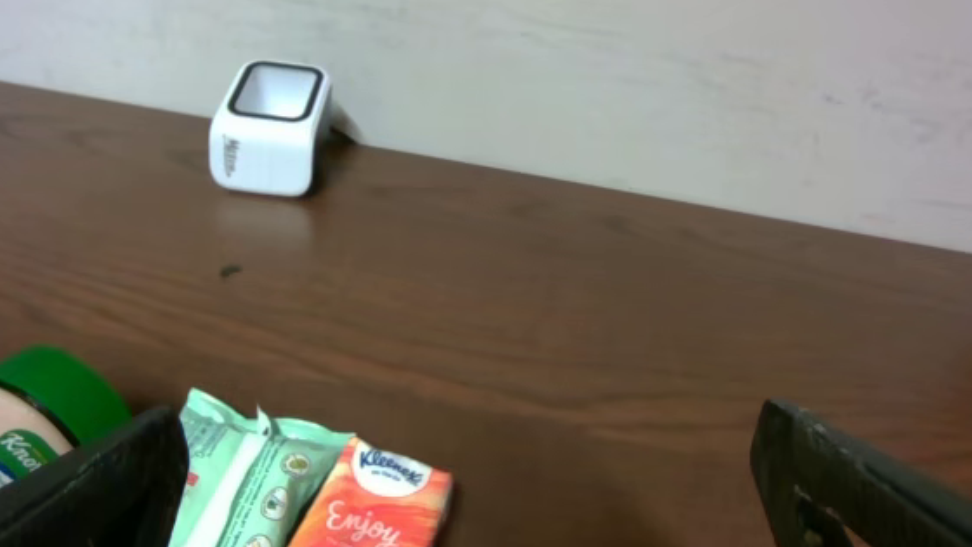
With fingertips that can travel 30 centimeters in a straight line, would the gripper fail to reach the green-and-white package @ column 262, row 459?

No.

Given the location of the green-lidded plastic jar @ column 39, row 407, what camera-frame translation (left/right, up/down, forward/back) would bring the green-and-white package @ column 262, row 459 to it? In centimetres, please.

Left: 7.8 centimeters, up: 2.8 centimeters and back: 2.2 centimeters.

